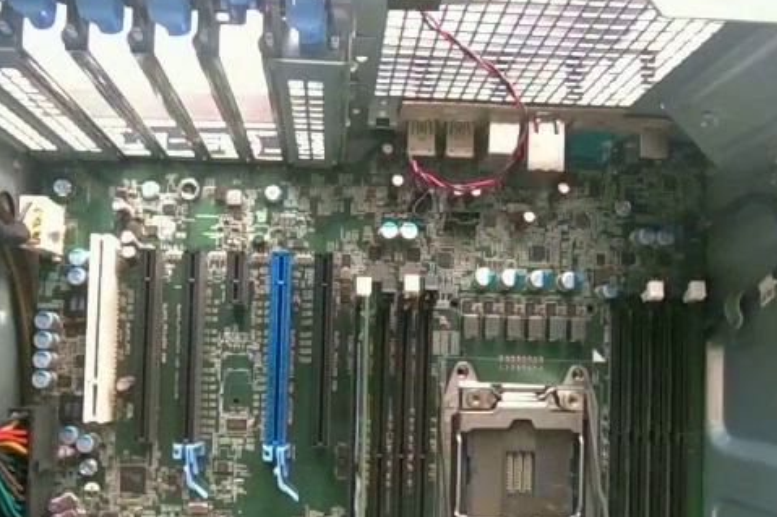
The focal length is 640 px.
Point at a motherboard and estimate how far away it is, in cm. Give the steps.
Pixel: (312, 373)
Endpoints: (58, 410), (697, 415)
Apparent span = √((697 - 58)² + (415 - 410)²) = 639 px
Real span ≈ 30.6 cm
Distance from the camera = focal length · real span / apparent span = 640 · 30.6 / 639 = 30.6 cm
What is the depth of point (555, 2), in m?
0.20
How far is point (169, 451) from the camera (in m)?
0.30
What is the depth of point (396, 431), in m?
0.30
